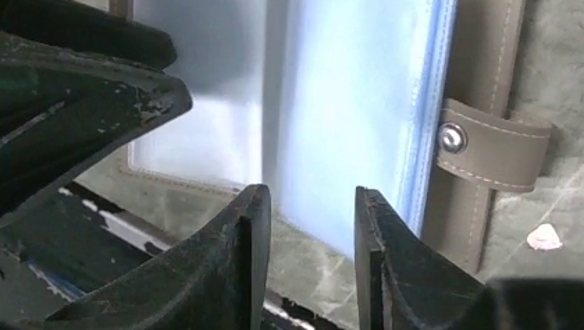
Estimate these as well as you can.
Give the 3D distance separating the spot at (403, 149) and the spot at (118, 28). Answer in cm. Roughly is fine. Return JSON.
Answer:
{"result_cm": 11}
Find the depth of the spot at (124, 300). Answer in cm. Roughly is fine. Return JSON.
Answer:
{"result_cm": 8}
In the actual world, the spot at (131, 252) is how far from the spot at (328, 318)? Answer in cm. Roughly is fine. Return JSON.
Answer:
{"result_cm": 12}
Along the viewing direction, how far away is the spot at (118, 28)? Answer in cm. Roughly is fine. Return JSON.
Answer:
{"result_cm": 22}
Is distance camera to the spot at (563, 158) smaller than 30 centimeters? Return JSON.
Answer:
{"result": true}
